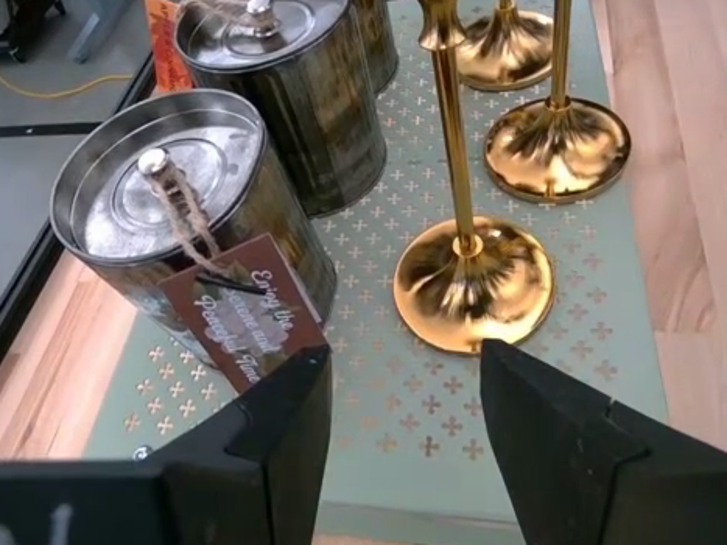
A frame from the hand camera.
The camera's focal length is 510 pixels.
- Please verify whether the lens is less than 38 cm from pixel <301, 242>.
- yes
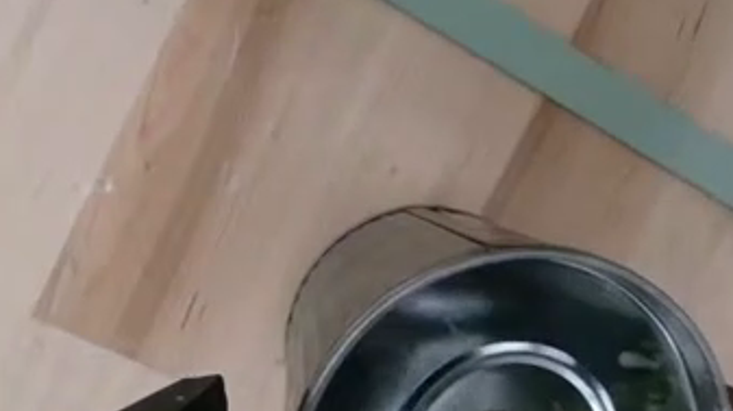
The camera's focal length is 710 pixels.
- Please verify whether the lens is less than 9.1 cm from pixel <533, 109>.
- no
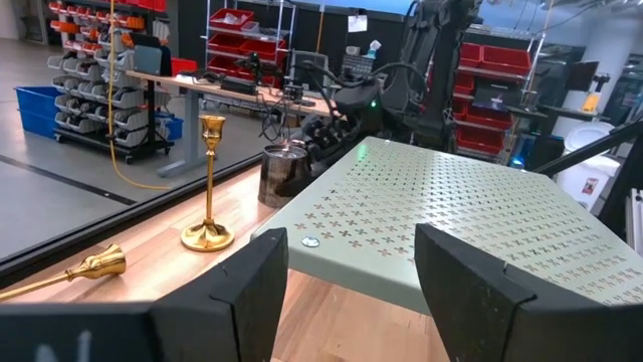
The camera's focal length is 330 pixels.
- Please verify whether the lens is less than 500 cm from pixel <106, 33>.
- yes
